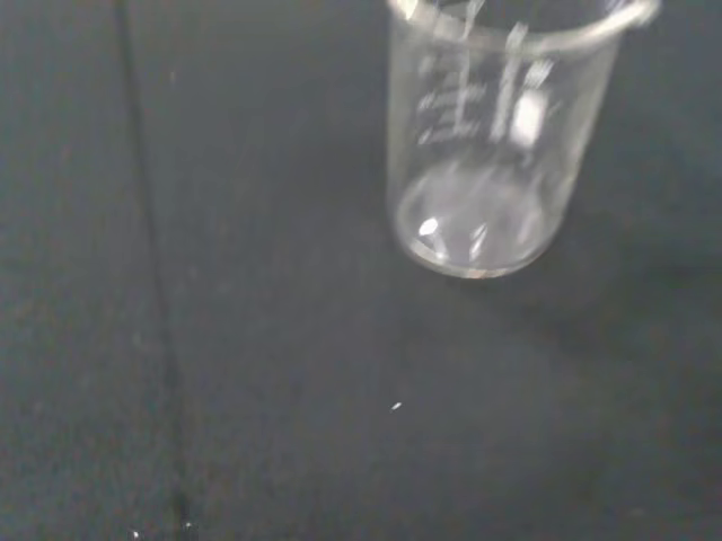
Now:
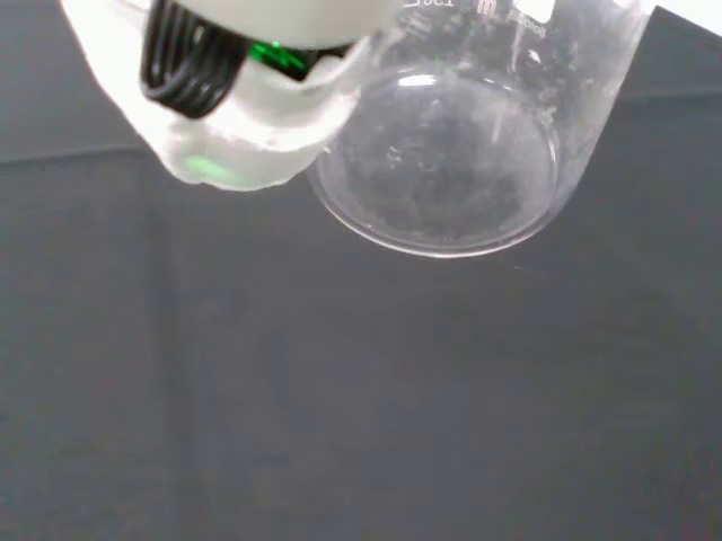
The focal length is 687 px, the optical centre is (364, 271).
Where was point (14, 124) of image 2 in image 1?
out of view
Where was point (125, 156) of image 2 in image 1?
out of view
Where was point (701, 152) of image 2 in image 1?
out of view
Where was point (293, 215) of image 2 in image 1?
out of view
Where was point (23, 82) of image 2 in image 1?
out of view
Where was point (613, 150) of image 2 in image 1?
out of view
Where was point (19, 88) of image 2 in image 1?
out of view
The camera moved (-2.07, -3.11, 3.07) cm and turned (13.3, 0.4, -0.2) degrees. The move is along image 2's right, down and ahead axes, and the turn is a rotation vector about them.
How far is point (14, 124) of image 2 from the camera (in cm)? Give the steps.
Same point in image 1: out of view, so can't triangulate
Depth by eye ~ 44.4 cm
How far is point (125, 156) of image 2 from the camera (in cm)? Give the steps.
Same point in image 1: out of view, so can't triangulate
Depth by eye ~ 41.7 cm
